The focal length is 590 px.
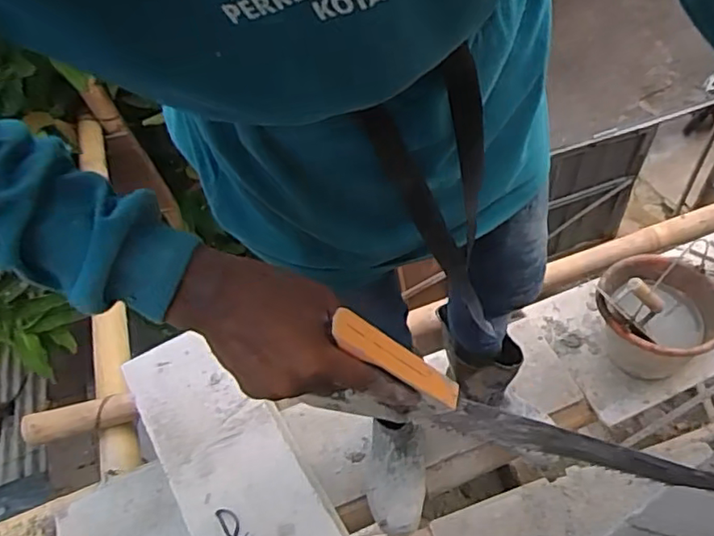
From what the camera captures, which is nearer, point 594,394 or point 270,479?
point 270,479

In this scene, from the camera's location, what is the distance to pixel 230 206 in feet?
1.720

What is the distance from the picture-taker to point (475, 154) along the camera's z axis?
1.542 feet

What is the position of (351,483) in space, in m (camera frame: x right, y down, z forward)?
(-0.009, 0.399, 1.062)

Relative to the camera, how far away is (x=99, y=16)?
0.837ft

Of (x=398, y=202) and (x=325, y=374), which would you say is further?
(x=398, y=202)

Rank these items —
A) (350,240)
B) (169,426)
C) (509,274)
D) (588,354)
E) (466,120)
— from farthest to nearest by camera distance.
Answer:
1. (588,354)
2. (169,426)
3. (509,274)
4. (350,240)
5. (466,120)

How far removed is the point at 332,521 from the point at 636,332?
62.1 cm

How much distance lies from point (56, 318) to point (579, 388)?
1454 millimetres

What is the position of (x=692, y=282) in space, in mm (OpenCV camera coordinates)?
(658, 29, 1097)

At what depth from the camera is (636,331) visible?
39.84 inches

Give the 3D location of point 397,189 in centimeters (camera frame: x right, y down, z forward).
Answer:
(3.3, -5.9, 47.0)

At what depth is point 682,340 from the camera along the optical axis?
111.8 cm

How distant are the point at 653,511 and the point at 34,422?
1.230m

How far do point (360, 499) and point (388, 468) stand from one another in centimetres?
7.7

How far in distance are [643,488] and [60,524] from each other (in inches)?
93.91

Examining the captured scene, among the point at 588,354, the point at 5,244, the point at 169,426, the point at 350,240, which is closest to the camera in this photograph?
the point at 5,244

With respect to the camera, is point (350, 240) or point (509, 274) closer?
point (350, 240)

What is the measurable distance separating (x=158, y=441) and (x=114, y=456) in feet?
1.071

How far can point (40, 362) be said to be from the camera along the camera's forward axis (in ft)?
6.099

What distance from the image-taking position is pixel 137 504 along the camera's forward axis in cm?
107.2

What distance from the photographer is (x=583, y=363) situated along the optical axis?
1177mm

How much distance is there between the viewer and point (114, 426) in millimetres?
1325
